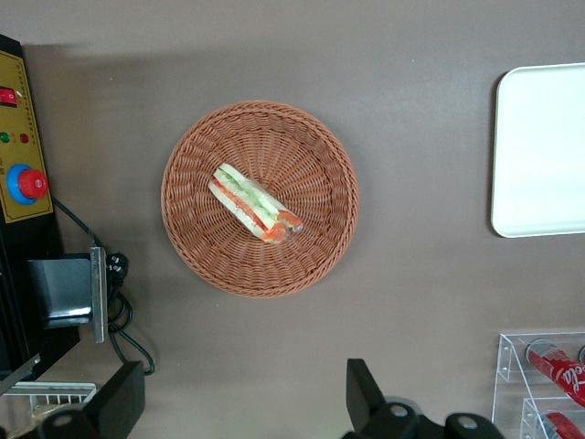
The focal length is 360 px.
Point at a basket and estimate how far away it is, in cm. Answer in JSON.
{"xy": [311, 146], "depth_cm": 54.4}
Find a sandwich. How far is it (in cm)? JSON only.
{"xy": [255, 202], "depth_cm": 47.7}
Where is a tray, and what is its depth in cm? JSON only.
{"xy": [538, 152], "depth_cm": 56.5}
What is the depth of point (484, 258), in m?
0.602
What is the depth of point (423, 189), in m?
0.579
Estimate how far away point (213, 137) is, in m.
0.530
